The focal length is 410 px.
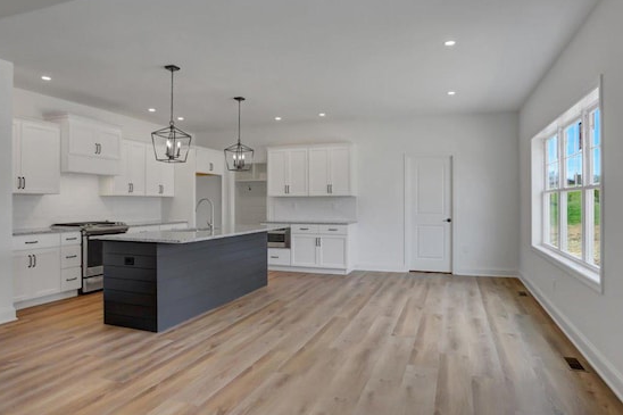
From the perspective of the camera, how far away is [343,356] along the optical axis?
319 cm

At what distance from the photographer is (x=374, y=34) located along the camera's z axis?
3.56m

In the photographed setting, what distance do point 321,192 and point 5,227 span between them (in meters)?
4.50

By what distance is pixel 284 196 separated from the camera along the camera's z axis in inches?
295

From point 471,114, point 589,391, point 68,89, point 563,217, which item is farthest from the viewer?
point 471,114

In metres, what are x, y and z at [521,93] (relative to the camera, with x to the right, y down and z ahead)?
(2.81, -1.52, 5.44)

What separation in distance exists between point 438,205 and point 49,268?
575cm

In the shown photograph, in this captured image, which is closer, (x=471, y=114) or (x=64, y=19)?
(x=64, y=19)

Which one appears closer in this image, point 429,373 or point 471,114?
point 429,373

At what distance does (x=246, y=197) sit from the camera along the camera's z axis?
8.35 m

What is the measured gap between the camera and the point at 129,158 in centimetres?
644

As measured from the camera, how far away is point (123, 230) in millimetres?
5856

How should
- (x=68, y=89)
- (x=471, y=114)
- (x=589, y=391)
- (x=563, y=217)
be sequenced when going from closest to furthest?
(x=589, y=391), (x=563, y=217), (x=68, y=89), (x=471, y=114)

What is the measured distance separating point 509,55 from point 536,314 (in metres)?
2.72

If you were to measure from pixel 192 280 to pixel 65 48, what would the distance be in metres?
2.54

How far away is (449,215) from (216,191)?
4.50m

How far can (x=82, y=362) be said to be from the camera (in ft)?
10.1

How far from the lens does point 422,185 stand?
6.98 metres

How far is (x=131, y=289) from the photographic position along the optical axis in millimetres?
3920

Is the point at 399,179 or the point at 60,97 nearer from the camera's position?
the point at 60,97

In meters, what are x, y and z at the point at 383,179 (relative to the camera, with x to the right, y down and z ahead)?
(1.27, -0.50, 7.14)

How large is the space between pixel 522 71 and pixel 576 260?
84.7 inches

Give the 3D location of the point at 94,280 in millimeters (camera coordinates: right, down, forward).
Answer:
(-2922, 983, 5503)
